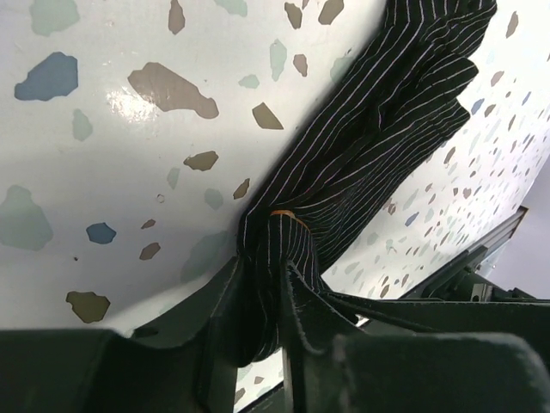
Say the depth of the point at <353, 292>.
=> ~11.2 inches
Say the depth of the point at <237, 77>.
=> ~4.5 inches
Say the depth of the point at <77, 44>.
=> ~3.2 inches
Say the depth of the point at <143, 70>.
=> ~3.7 inches
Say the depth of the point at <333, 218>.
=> ~7.1 inches
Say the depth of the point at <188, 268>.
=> ~5.7 inches
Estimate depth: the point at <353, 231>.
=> ~8.0 inches
